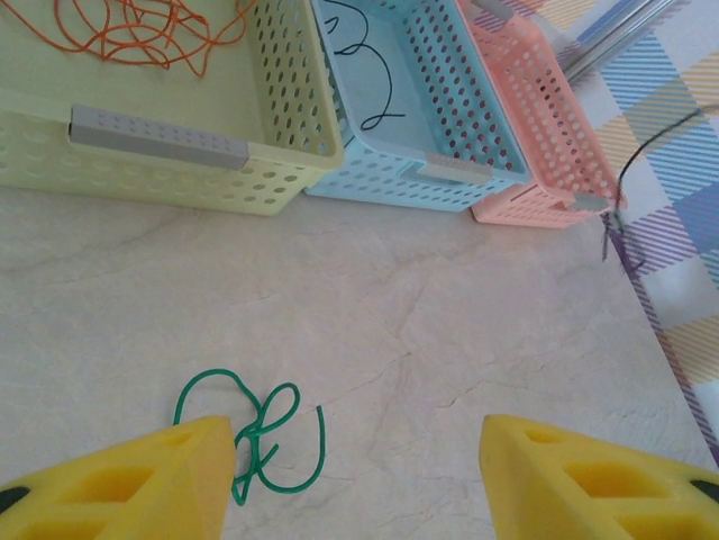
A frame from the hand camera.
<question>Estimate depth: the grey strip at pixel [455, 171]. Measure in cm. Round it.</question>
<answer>Roughly 34 cm</answer>
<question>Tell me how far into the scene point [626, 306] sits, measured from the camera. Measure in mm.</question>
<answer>Roughly 609 mm</answer>
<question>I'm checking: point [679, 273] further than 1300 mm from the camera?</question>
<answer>No</answer>
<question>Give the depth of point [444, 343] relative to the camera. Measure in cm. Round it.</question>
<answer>Roughly 38 cm</answer>
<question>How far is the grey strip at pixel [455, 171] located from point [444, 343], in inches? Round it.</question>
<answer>Roughly 6 in</answer>
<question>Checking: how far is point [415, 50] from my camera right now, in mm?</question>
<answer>Roughly 512 mm</answer>
